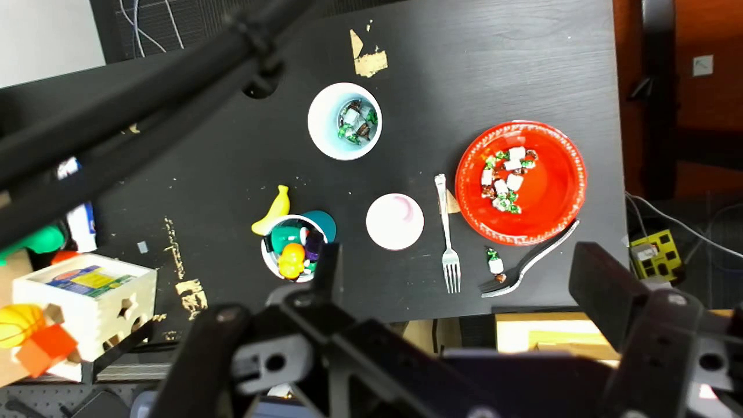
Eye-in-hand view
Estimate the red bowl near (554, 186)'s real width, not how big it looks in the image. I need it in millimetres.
179
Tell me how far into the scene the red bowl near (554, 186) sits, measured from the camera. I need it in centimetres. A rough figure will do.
63
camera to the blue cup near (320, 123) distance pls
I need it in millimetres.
586
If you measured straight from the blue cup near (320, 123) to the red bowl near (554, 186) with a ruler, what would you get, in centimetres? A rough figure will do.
35
